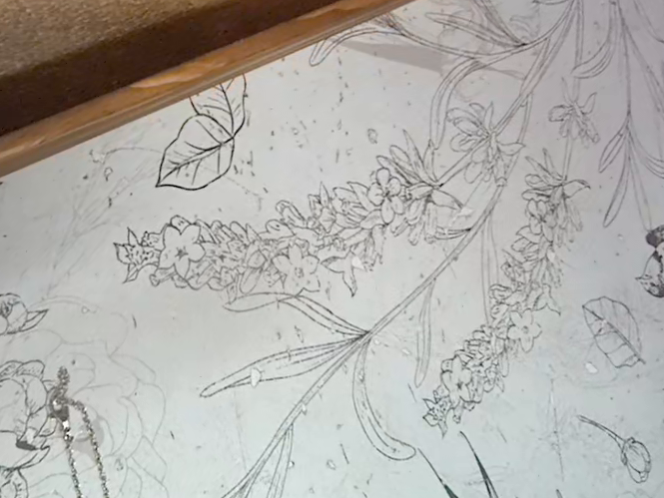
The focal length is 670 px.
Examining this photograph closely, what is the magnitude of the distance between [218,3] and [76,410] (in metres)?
0.17

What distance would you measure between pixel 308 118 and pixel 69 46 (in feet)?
0.36

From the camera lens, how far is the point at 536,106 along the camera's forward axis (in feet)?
1.30

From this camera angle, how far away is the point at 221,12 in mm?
277

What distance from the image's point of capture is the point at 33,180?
22.4cm

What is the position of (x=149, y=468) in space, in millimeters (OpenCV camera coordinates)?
(-67, 73, 238)

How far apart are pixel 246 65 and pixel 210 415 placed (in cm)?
12.5

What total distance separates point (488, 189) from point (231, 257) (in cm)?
15.3

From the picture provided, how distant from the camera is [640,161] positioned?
44.4 cm

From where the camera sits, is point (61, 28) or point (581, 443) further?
point (581, 443)

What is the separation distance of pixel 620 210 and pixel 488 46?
119mm

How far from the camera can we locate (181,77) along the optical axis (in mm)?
222

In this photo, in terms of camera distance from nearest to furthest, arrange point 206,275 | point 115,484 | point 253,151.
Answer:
1. point 115,484
2. point 206,275
3. point 253,151

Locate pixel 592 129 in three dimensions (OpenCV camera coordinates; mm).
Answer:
(142, -67, 422)

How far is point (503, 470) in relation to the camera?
340 millimetres

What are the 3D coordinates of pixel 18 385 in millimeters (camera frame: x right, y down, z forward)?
(-106, 43, 214)

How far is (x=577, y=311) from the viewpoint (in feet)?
1.27

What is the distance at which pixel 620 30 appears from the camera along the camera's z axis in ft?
1.49

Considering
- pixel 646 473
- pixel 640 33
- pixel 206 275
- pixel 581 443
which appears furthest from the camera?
pixel 640 33

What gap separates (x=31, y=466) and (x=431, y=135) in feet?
0.76

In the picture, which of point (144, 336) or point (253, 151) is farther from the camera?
point (253, 151)

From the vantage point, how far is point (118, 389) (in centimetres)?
23.5

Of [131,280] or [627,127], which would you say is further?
[627,127]
